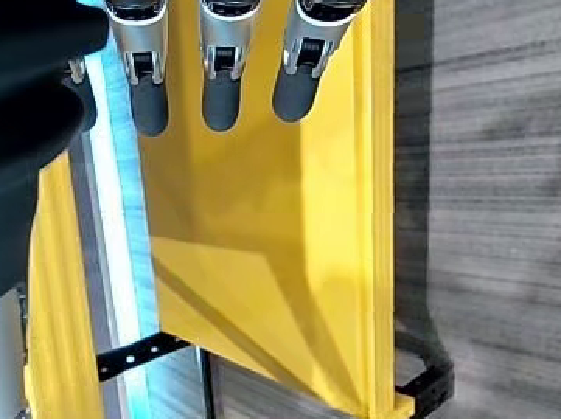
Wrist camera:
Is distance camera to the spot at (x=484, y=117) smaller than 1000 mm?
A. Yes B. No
A

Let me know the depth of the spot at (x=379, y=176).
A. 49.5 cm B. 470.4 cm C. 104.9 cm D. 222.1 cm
A

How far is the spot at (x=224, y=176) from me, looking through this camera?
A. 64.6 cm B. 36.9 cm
A

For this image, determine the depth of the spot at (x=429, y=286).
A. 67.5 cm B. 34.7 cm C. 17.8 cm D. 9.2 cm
A

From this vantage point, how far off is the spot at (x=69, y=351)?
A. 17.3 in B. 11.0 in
B

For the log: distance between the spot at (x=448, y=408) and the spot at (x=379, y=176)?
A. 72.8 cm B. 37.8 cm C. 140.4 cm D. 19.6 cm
B

